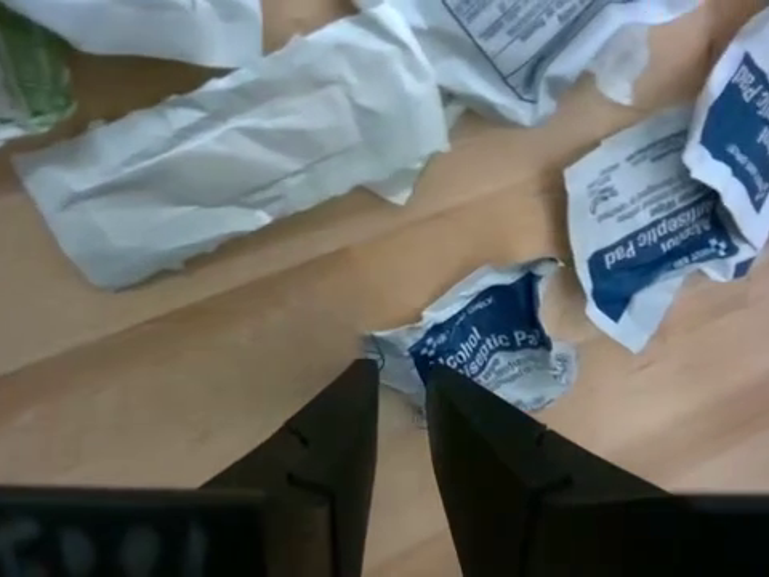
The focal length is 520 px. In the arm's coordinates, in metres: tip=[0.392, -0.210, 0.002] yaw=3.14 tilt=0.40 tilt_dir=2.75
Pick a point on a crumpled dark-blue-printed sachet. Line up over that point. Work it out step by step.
Crumpled dark-blue-printed sachet: pixel (483, 334)
Going straight down, the gripper lands at: (392, 384)
Error right in the picture ~ 0.016 m
Error up in the picture ~ 0.012 m
Picture right, in the arm's axes = (cos(yaw), sin(yaw)) = (cos(3.14), sin(3.14)) = (-1.000, 0.002)
Picture up, in the arm's axes = (-sin(yaw), cos(yaw)) = (-0.002, -1.000)
Move = error right * picture right + error up * picture up = 0.016 * (-1.000, 0.002) + 0.012 * (-0.002, -1.000) = (-0.016, -0.012) m
New position = tip + move = (0.392, -0.210) + (-0.016, -0.012) = (0.376, -0.222) m
Distance to move = sqrt((-0.016)**2 + (-0.012)**2) = 0.02000 m
Lined up to begin with (within 0.02 m)? 0.02000 >= 0.02, so no
